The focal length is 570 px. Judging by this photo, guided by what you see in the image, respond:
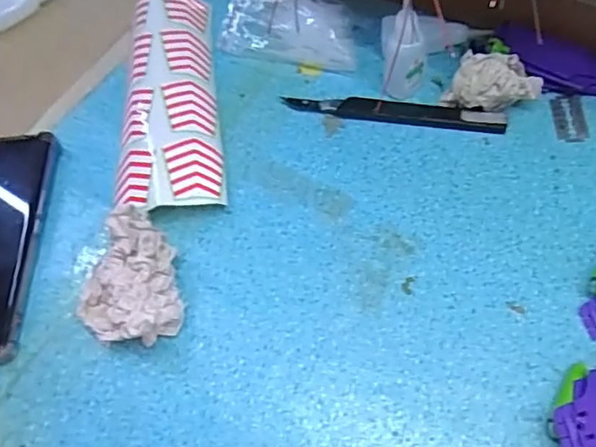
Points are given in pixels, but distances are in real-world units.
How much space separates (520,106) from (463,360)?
0.20m

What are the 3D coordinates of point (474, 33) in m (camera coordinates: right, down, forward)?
(0.136, -0.146, 0.428)

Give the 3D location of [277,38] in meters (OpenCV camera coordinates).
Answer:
(-0.015, -0.144, 0.448)

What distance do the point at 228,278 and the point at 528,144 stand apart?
22.7 cm

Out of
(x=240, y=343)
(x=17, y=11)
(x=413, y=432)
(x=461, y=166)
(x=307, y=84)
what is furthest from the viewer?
(x=17, y=11)

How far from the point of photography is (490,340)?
32.5 cm

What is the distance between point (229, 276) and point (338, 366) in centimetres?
9.3

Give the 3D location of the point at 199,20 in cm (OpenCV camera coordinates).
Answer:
(-7.9, -16.4, 47.3)

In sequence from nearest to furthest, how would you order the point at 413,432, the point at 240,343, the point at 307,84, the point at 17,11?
the point at 413,432
the point at 240,343
the point at 307,84
the point at 17,11

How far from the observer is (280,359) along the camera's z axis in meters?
0.34

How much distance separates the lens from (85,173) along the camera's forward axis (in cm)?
42.8

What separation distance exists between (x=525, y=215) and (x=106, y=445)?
290mm

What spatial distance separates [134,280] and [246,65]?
8.05 inches

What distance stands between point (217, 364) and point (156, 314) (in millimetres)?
47

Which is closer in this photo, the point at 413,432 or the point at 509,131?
the point at 413,432

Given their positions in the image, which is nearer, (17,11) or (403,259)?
(403,259)

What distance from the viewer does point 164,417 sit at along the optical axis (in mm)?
333

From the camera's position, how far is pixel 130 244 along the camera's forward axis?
1.146 ft

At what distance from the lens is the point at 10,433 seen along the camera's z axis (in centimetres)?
34.1

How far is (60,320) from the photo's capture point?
372 mm

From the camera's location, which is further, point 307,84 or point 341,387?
point 307,84

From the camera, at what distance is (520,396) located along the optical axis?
1.008 feet

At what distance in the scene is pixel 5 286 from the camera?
381 millimetres
